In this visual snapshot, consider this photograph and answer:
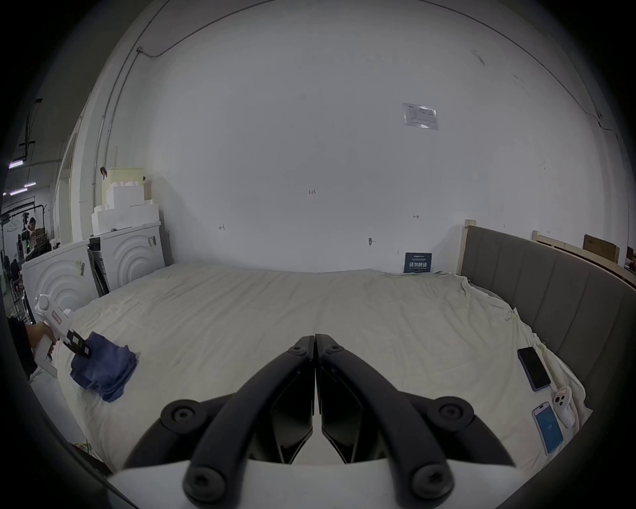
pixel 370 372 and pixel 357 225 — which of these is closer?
pixel 370 372

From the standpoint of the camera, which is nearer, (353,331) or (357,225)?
(353,331)

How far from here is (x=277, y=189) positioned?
3.522 ft

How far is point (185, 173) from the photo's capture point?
1.13 metres

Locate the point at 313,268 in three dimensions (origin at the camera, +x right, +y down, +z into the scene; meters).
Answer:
(-0.031, 0.086, 1.160)

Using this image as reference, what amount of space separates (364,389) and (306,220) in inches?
42.24

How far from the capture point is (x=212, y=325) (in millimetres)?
539

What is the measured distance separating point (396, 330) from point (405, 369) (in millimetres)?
164

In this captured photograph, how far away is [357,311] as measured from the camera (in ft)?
2.13

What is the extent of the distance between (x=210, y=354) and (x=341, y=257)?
0.87 metres

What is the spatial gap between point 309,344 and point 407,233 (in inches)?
42.72

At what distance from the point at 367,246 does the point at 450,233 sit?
0.55 meters

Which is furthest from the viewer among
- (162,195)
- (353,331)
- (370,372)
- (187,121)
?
(162,195)

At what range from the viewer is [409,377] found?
13.61 inches

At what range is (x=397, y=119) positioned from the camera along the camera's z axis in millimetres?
859

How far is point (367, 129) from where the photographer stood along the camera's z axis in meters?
0.91

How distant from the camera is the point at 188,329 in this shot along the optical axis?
50.1cm

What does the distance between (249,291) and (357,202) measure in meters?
0.74

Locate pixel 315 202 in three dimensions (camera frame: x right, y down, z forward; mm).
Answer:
(-19, -301, 1063)

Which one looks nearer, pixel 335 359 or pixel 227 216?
pixel 335 359

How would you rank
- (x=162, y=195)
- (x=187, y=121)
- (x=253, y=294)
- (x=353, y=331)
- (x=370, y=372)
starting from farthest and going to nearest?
(x=162, y=195) → (x=187, y=121) → (x=253, y=294) → (x=353, y=331) → (x=370, y=372)

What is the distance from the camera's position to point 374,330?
1.768 ft

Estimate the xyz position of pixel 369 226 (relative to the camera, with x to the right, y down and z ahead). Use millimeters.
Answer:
(292, -164, 1050)
